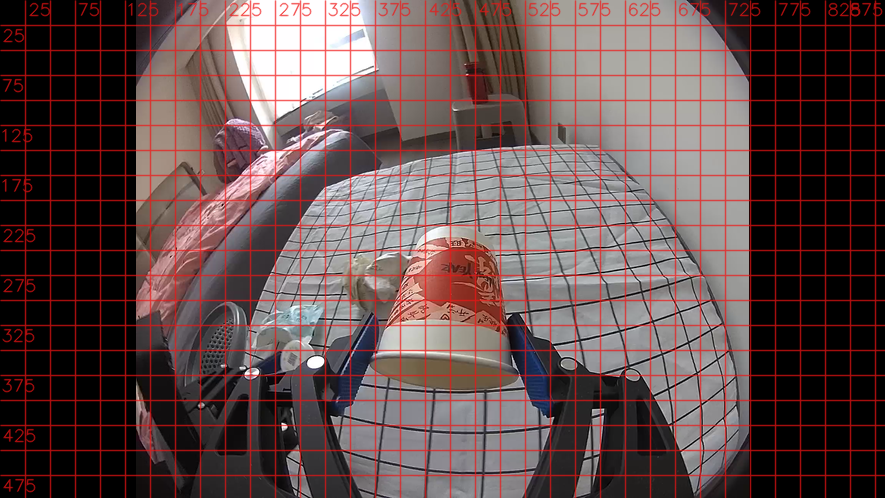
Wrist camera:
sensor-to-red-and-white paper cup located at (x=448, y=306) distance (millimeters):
95
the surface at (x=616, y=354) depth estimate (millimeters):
164
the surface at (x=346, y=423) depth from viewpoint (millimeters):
177
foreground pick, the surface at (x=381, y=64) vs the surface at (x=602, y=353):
surface at (x=602, y=353)
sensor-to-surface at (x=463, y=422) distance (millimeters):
164
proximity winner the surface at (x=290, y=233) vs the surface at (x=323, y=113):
surface at (x=290, y=233)
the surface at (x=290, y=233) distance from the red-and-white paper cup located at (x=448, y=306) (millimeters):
748
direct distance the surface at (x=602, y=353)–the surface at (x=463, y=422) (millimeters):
142
